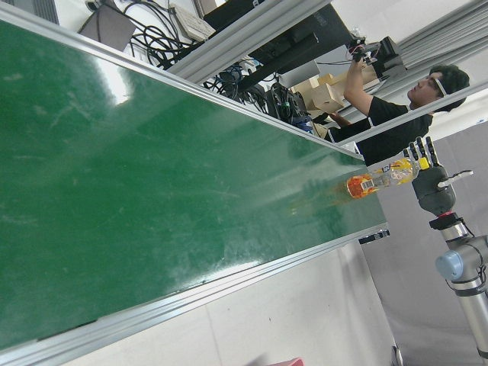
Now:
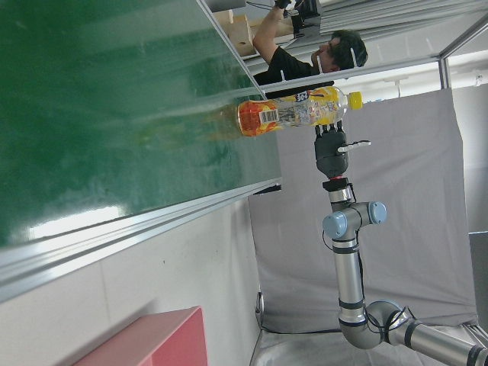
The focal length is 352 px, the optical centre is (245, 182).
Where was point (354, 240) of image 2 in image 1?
[477, 279]
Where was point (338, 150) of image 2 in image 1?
[439, 186]
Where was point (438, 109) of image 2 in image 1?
out of view
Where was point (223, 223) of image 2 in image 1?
[333, 277]
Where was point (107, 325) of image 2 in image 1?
out of view
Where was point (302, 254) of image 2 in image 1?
[434, 300]
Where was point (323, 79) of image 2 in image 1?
[413, 116]
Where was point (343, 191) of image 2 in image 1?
[456, 227]
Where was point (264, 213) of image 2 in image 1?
[381, 260]
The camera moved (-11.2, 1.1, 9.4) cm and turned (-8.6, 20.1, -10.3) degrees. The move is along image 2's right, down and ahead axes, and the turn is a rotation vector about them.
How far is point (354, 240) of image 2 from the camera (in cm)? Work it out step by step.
Same point in image 1: (477, 279)
Lens distortion: small
Without the rotation = (477, 279) rotated by (8.6, -20.1, 10.3) degrees = (312, 238)
Parallax in x = 312 - 354 = -42 px
Pixels from centre = 312 - 245 = 67 px
Depth = (focal length · move right - pixels from centre · move ahead) / parallax = (352 · (-11.2) - 67 · 9.4) / (-42) = (-3942.4 - 629.8) / (-42) = -4572.2 / (-42) = 108.9 cm
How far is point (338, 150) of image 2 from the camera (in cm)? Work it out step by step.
Same point in image 1: (439, 186)
Lens distortion: small
Without the rotation = (439, 186) rotated by (8.6, -20.1, 10.3) degrees = (301, 156)
Parallax in x = 301 - 338 = -37 px
Pixels from centre = 301 - 245 = 56 px
Depth = (focal length · move right - pixels from centre · move ahead) / parallax = (352 · (-11.2) - 56 · 9.4) / (-37) = (-3942.4 - 526.4) / (-37) = -4468.8 / (-37) = 120.8 cm
